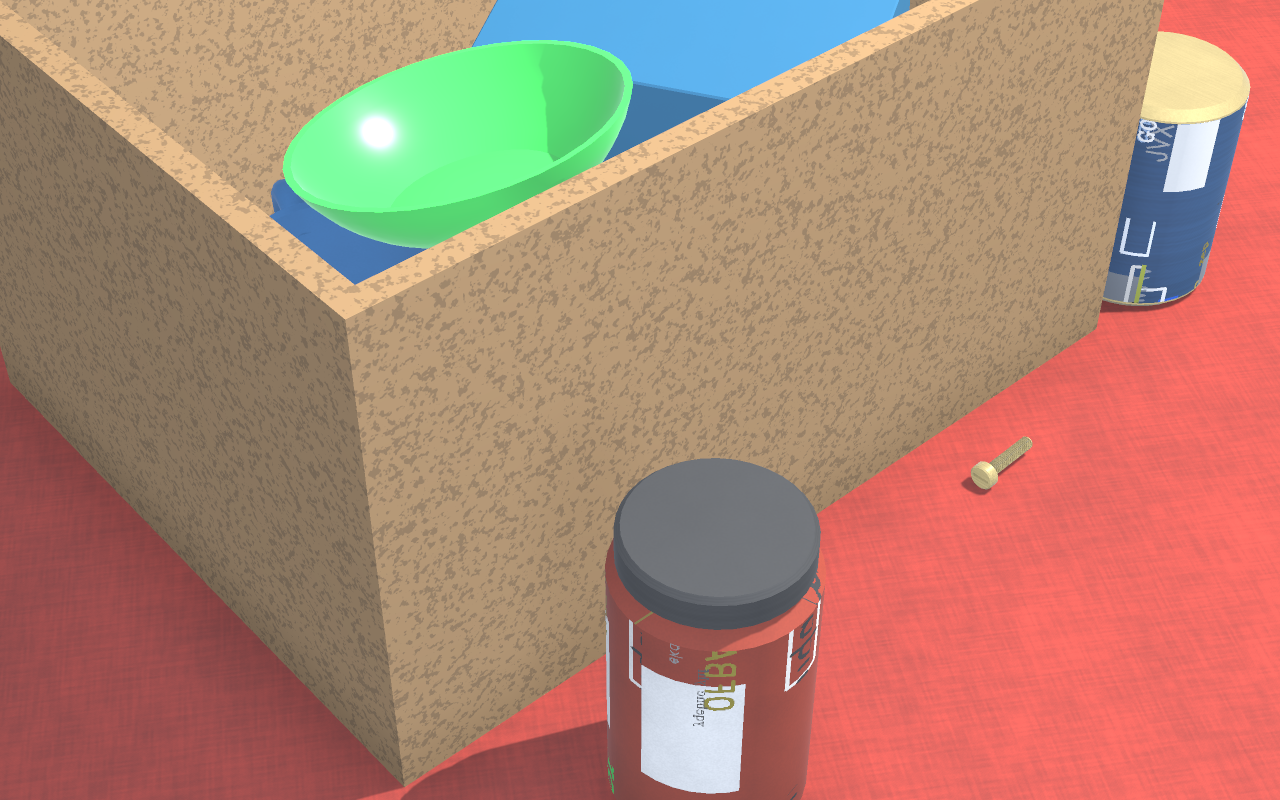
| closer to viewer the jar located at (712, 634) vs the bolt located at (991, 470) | The jar |
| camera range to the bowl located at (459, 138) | 0.754 metres |
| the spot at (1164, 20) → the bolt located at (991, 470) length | 0.417 metres |
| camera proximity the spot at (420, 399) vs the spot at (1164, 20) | The spot at (420, 399) |
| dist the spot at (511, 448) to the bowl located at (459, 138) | 0.163 metres |
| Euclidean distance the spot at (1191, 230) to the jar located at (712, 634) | 0.391 metres |
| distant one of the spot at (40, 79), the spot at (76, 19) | The spot at (76, 19) |
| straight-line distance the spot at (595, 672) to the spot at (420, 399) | 0.187 metres |
